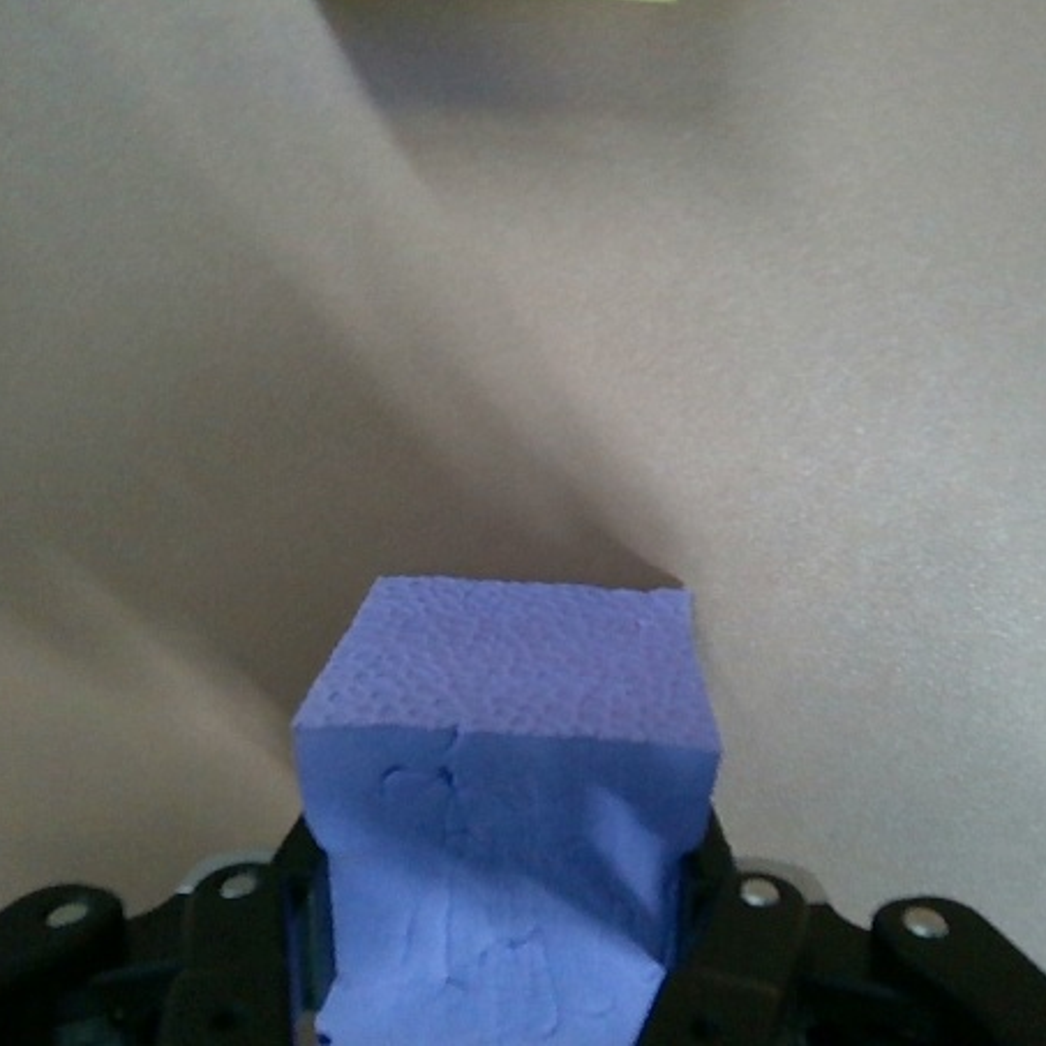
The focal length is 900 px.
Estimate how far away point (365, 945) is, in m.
0.123
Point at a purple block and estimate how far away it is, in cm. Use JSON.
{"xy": [506, 744], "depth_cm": 11.3}
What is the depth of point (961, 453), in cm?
16.7
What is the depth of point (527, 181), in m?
0.155
